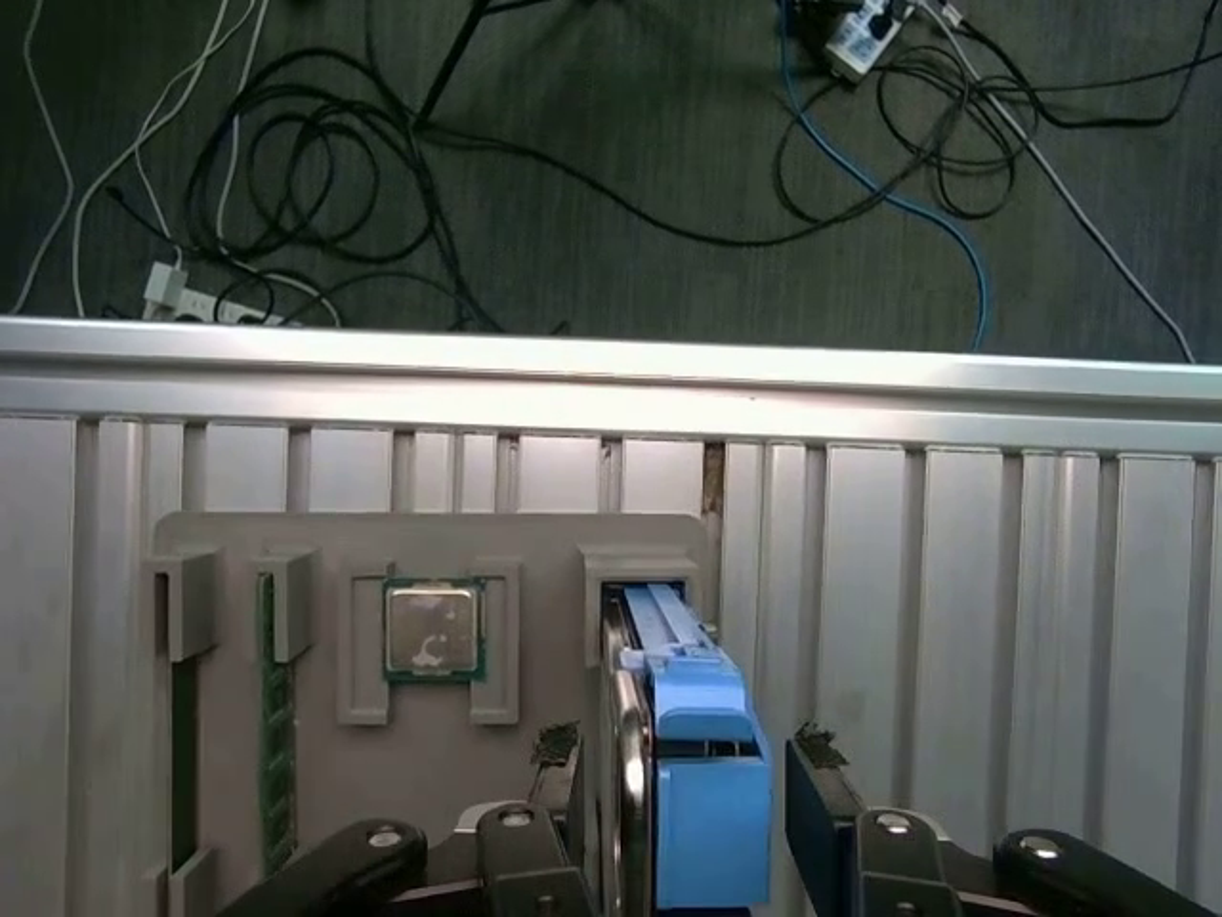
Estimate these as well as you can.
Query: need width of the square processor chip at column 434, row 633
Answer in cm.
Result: 3.5cm.
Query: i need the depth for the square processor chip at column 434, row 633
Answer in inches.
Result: 10.6in.
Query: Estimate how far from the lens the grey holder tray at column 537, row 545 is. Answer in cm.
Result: 28.3cm.
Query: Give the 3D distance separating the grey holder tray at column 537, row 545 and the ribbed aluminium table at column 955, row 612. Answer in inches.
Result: 6.6in.
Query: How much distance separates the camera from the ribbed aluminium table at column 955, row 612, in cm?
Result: 29.8cm.
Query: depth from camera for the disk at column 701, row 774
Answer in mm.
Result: 133mm.
